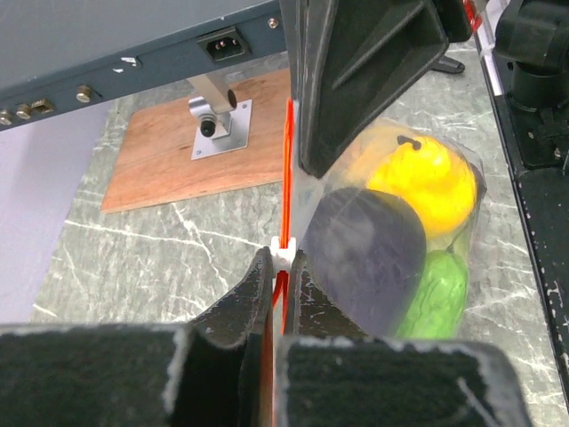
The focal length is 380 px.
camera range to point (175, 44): 0.270 meters
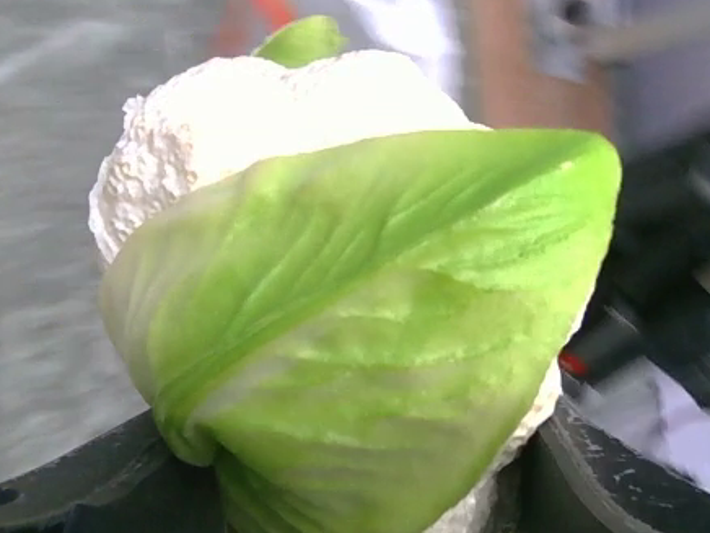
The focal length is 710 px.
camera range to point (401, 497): 0.091 meters
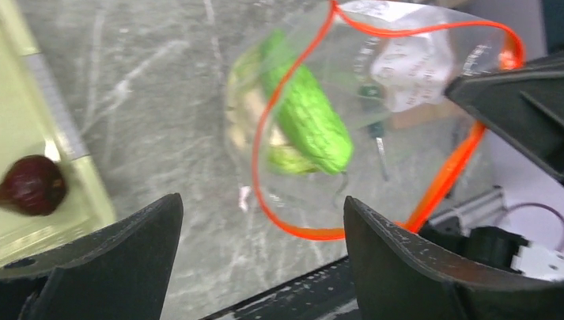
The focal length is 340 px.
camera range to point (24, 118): 0.299 meters
